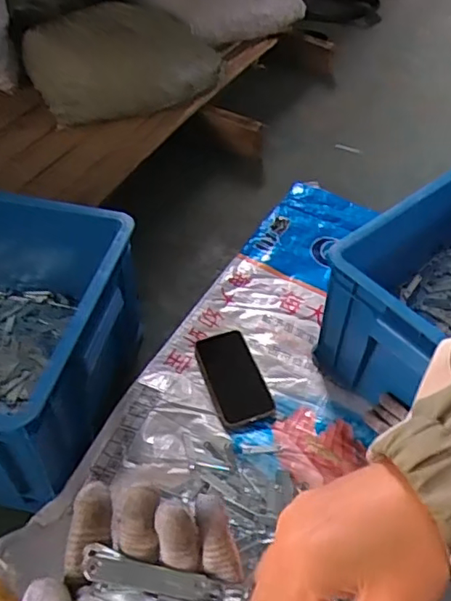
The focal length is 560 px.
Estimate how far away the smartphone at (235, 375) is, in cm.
79.0
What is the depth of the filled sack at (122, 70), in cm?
113.3
